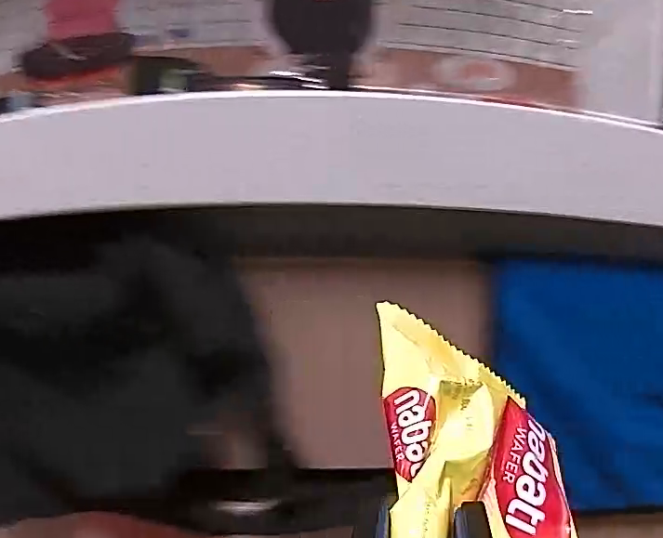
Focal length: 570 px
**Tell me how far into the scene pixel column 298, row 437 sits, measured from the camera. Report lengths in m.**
0.319 m

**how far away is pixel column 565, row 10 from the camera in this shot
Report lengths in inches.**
31.2 in

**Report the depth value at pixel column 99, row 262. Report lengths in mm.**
282 mm

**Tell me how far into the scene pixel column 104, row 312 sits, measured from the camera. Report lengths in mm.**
284 mm

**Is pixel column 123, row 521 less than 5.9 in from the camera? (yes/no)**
No

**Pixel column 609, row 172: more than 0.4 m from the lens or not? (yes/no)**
No

